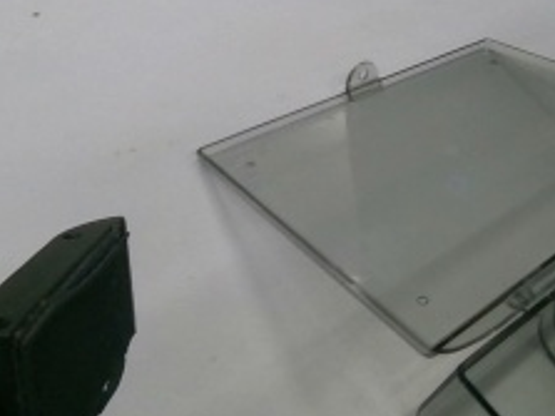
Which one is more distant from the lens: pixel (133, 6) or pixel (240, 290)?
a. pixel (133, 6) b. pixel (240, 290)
a
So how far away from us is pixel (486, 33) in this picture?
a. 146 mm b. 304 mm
b
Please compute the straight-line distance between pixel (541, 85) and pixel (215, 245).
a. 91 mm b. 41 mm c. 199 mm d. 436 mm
c
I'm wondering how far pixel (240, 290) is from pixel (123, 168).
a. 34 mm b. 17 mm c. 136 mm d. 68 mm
d
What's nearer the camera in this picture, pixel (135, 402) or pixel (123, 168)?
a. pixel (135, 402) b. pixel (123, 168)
a
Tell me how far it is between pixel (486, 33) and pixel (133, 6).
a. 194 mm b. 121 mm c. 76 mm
a
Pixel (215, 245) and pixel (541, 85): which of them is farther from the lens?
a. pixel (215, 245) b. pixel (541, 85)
b
